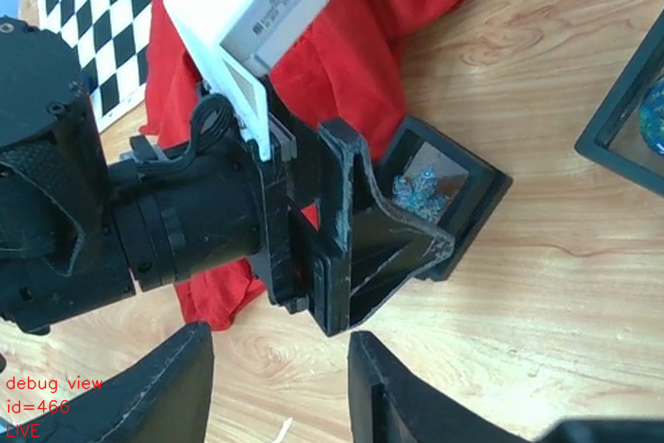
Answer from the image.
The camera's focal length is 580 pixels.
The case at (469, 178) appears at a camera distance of thirty-one centimetres.
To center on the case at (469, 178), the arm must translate right.
